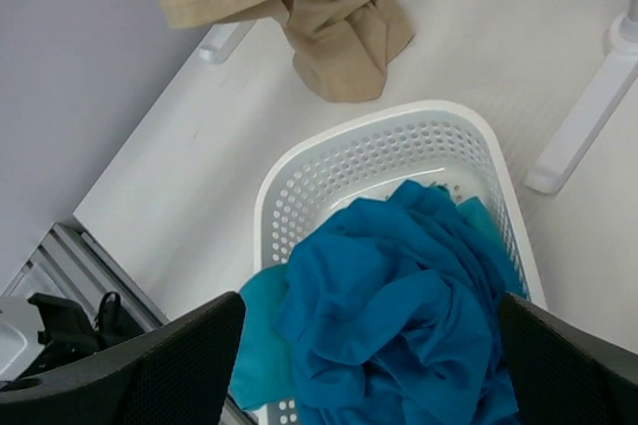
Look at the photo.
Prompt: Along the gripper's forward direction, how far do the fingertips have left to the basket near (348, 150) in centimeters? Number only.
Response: 28.5

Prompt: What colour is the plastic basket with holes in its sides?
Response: The basket is white.

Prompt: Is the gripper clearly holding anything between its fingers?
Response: No, its fingers are open on either side of some blue fabric, and it isn't clearly gripping anything.

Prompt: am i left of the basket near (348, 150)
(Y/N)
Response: N

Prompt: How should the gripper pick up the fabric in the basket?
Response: Pinch a raised fold and lift slowly.

